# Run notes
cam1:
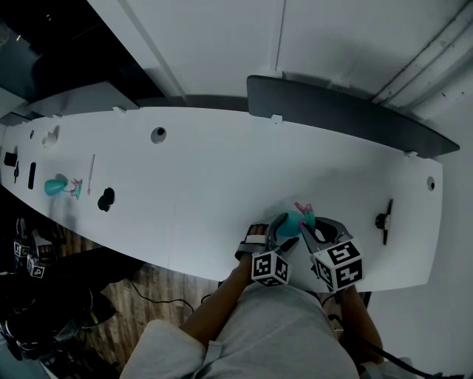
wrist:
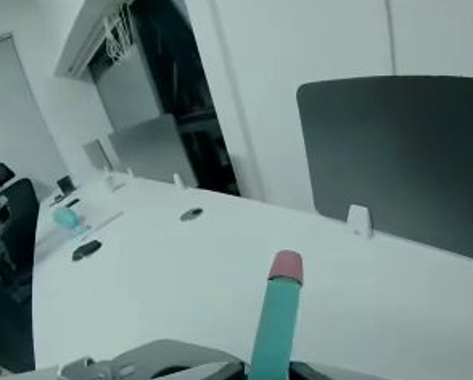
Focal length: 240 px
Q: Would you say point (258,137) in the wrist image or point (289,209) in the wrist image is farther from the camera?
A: point (258,137) in the wrist image
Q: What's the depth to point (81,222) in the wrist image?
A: 922 millimetres
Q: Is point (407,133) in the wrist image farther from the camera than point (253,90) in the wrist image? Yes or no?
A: no
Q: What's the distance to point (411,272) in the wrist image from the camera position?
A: 283 millimetres
